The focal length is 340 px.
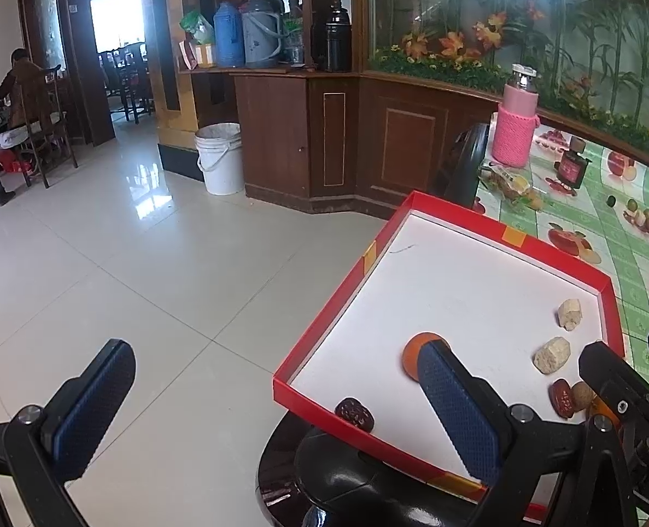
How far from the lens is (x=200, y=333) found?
1.14 m

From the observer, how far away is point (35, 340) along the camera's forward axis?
0.99m

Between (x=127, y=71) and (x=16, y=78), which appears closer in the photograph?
(x=16, y=78)

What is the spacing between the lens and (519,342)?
0.24 m

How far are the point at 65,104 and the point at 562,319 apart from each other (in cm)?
395.0

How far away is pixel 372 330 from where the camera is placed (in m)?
0.25

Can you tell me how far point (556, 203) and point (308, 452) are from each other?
0.51m

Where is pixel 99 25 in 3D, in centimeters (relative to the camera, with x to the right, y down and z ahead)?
(-269.1, -296.7, 268.7)

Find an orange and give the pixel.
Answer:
(412, 355)

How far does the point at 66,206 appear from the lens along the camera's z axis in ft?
5.91

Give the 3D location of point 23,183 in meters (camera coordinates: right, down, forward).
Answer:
(-2.761, -0.716, 2.132)

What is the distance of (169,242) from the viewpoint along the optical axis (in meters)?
1.53

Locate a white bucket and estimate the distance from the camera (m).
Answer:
[220, 158], 1.751 m

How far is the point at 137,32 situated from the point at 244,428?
477.9 cm

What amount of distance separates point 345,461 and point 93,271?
160.4 cm

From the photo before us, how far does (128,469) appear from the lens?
2.378 ft

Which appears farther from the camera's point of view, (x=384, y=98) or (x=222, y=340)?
(x=384, y=98)

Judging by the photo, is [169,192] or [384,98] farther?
[169,192]

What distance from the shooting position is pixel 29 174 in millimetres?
2105
